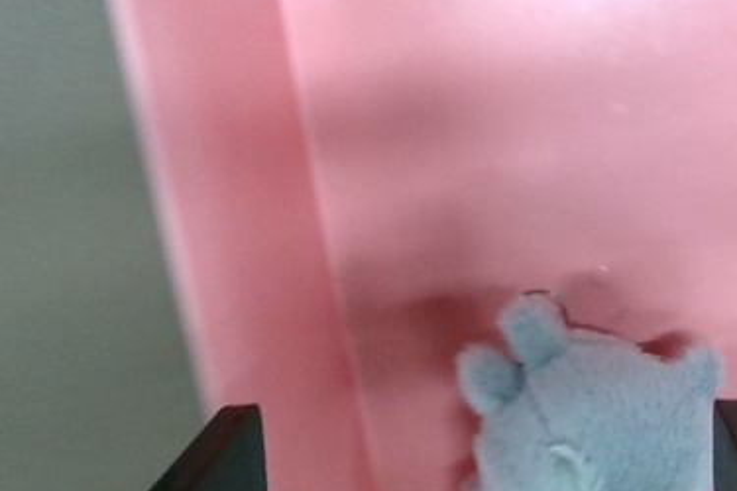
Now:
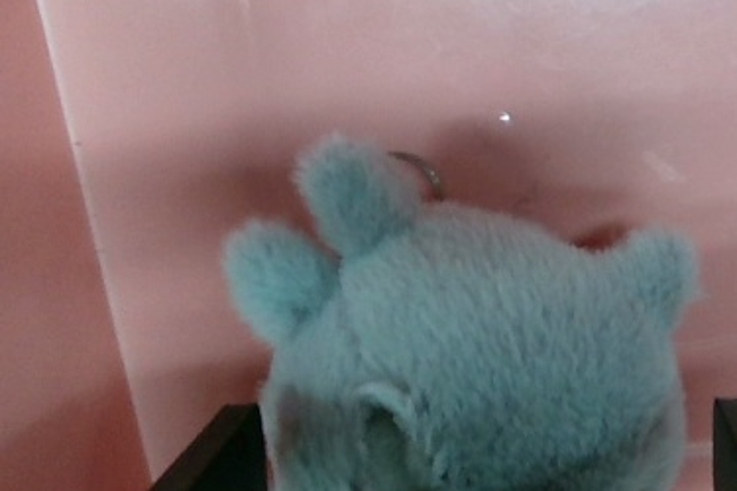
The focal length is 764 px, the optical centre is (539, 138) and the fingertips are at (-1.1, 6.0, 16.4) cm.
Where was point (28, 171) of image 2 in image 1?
[314, 316]
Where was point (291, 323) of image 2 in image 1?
[498, 404]
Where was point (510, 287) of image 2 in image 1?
[626, 390]
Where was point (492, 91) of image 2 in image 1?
[596, 253]
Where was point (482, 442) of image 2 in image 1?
[618, 477]
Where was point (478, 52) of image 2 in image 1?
[589, 230]
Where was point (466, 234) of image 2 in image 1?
[598, 357]
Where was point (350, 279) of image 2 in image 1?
[534, 382]
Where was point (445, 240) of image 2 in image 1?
[587, 361]
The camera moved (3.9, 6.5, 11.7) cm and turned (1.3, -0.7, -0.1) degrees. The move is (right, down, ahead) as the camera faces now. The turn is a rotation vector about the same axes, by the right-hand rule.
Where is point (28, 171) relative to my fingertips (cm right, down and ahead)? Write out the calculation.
Match in image 1: (314, 316)
Lens distortion: small
Without the rotation = (314, 316) rotated by (-1.3, 0.7, 0.1) degrees = (323, 333)
Disparity in x = 323 - 28 = 295 px
Pixels from centre = 323 - 539 = -216 px
Depth = (focal length * move right - pixels from centre * move ahead) / disparity = (764 * 3.9 - (-216) * 11.7) / 295 = (2979.6 - (-2527.2)) / 295 = 5506.8 / 295 = 18.7 cm
Right of the camera ~ -12.7 cm
Down from the camera ~ 0.8 cm
From the fingertips = (right, down, depth) - fingertips = (-12.7, 0.8, 18.7) - (-1.1, 6.0, 16.4) = (-11.6, -5.2, 2.3) cm
Between the fingers? no
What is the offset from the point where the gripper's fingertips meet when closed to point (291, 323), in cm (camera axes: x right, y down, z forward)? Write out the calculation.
Match in image 1: (498, 404)
Lens distortion: small
Without the rotation = (498, 404) rotated by (-1.3, 0.7, 0.1) degrees = (507, 423)
Disparity in x = 507 - 291 = 216 px
Pixels from centre = 507 - 539 = -32 px
Depth = (focal length * move right - pixels from centre * move ahead) / disparity = (764 * 3.9 - (-32) * 11.7) / 216 = (2979.6 - (-374.4)) / 216 = 3354 / 216 = 15.5 cm
Right of the camera = (x - centre x) * depth / focal length = (291 - 539) * 15.5 / 764 = -5.0 cm
Down from the camera = (y - centre y) * depth / focal length = (323 - 138) * 15.5 / 764 = 3.8 cm
From the fingertips = (right, down, depth) - fingertips = (-5.0, 3.8, 15.5) - (-1.1, 6.0, 16.4) = (-3.9, -2.2, -0.9) cm
Between the fingers? no
